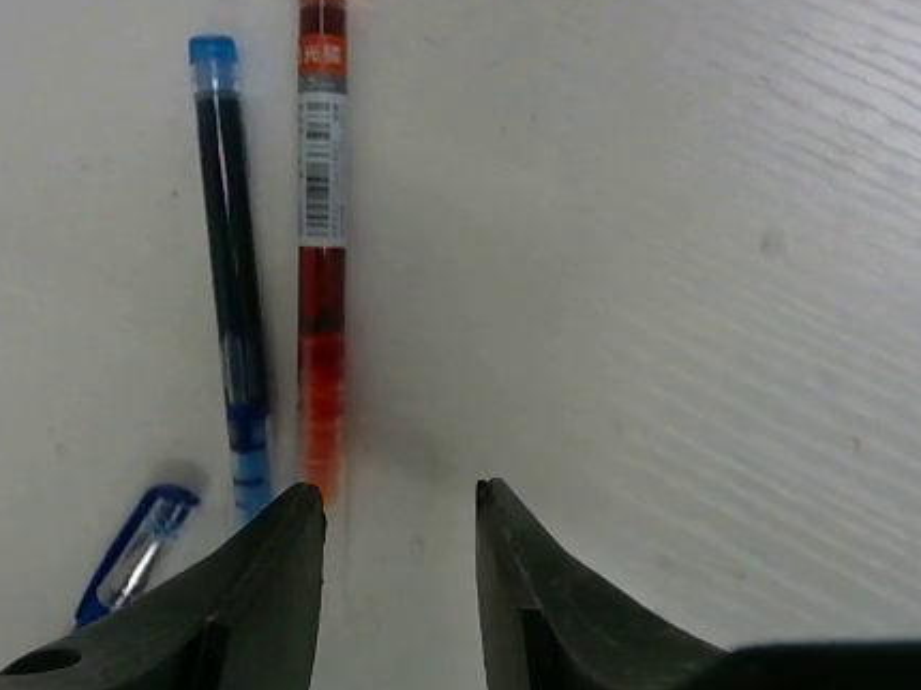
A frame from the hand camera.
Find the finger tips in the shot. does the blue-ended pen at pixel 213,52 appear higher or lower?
higher

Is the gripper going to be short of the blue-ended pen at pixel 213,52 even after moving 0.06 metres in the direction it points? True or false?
true

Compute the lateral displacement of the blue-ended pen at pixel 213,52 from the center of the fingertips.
left 0.037 metres

